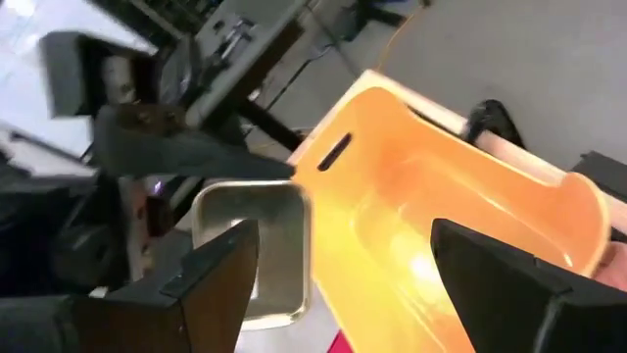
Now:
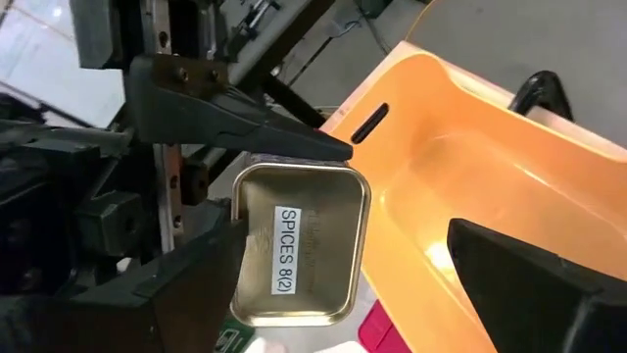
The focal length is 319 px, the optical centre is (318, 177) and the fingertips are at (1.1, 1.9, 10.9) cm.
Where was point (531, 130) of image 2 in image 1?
[476, 157]
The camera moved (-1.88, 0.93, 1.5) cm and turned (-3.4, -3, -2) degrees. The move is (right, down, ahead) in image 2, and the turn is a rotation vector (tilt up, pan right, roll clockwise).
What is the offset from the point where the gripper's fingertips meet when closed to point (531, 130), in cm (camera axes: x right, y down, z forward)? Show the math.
Same point in image 1: (476, 157)
Lens distortion: small
With the camera's turn undone = (476, 157) rotated by (3.4, 3, 2) degrees = (499, 143)
Parallax in x = 499 - 531 = -32 px
Pixels from centre = 499 - 318 = 181 px
Depth = (focal length * move right - pixels from centre * move ahead) / parallax = (319 * (-1.88) - 181 * 1.5) / (-32) = (-599.72 - 271.5) / (-32) = -871.22 / (-32) = 27.2 cm
Right of the camera: about 18.4 cm
Down from the camera: about -4.0 cm
From the fingertips = (right, down, depth) - fingertips = (18.4, -4.0, 27.2) - (1.1, 1.9, 10.9) = (17.3, -5.9, 16.3) cm
If I closed now, would that point be between the fingertips? no
